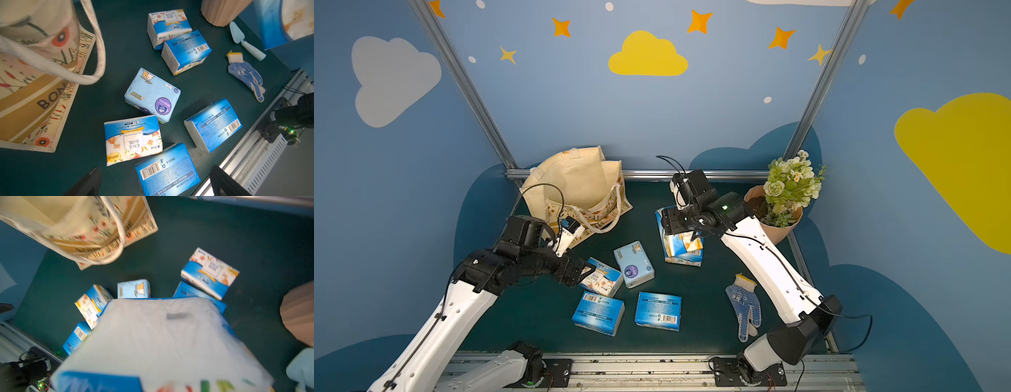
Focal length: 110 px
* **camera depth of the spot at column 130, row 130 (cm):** 25.1
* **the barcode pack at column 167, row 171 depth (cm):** 24.5
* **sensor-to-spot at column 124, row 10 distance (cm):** 41.9
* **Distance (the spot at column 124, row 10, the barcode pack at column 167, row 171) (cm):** 52.6
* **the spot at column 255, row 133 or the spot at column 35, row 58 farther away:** spot at column 255, row 133
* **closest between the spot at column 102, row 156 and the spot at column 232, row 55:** spot at column 102, row 156
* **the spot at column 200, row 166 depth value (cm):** 32.8
